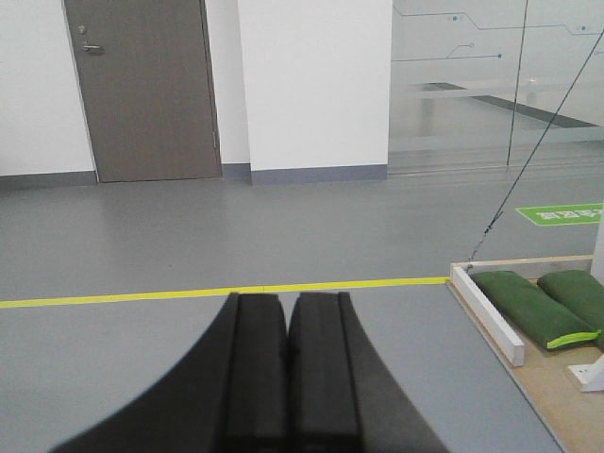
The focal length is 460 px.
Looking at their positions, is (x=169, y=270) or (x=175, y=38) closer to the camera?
(x=169, y=270)

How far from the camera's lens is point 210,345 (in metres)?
0.100

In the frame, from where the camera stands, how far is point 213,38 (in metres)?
3.192

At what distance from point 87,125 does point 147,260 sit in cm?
158.3

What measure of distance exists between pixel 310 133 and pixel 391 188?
0.662 metres

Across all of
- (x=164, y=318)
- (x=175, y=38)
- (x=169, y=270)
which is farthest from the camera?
(x=175, y=38)

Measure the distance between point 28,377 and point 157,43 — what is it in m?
2.356

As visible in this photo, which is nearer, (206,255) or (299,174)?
(206,255)

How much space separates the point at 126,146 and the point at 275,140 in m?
1.112

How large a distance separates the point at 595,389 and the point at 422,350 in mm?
479

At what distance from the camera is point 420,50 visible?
3147 mm

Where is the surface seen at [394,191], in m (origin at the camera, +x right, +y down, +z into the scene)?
(0.679, -0.092, 3.042)

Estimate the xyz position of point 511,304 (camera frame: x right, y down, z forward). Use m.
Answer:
(0.760, 0.341, 1.617)

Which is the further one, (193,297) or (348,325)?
(193,297)

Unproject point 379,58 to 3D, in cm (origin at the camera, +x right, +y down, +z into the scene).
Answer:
(57.7, -95.3, 303.7)

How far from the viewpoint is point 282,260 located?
85.88 inches

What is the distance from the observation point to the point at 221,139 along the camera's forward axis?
342.8 cm

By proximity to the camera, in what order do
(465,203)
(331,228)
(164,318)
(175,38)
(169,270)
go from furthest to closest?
1. (175,38)
2. (465,203)
3. (331,228)
4. (169,270)
5. (164,318)

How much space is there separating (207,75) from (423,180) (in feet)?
5.465

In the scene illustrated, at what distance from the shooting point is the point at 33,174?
11.411 ft

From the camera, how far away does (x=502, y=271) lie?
182.8 centimetres

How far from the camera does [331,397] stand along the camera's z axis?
86 millimetres

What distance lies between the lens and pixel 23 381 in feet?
4.868
